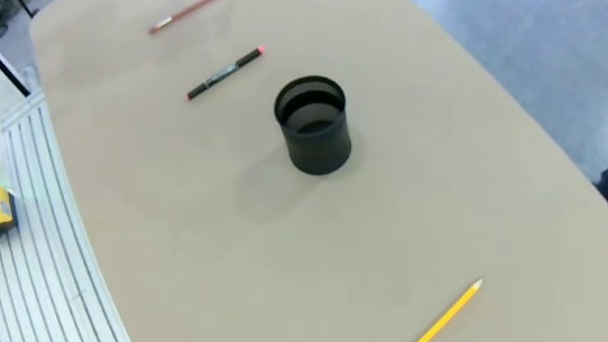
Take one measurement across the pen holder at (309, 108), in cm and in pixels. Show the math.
True size ≈ 12.0 cm
Edges: (300, 78), (331, 171)
Size in the image = √((331 - 300)² + (171 - 78)²) = 98 px
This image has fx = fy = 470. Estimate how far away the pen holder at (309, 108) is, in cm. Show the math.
Depth = focal length · true size / size in the image = 470 · 12.0 / 98 = 57.6 cm
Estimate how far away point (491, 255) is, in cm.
54.6
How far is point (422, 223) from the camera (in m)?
0.566
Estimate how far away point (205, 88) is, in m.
0.657
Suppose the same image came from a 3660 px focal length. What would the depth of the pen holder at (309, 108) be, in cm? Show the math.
Depth = focal length · true size / size in the image = 3660 · 12.0 / 98 = 448.2 cm
